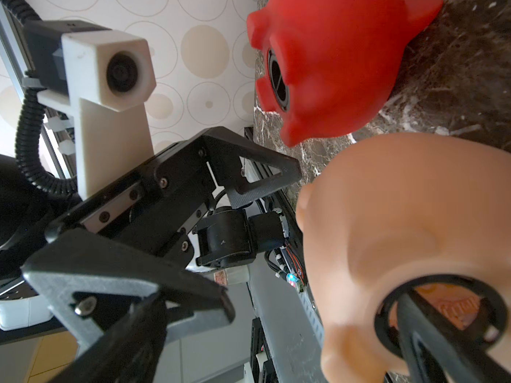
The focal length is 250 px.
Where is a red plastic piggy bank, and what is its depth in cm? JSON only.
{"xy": [335, 25], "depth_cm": 13.7}
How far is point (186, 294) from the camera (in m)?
0.092
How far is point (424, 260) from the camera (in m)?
0.085
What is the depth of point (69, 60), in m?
0.111
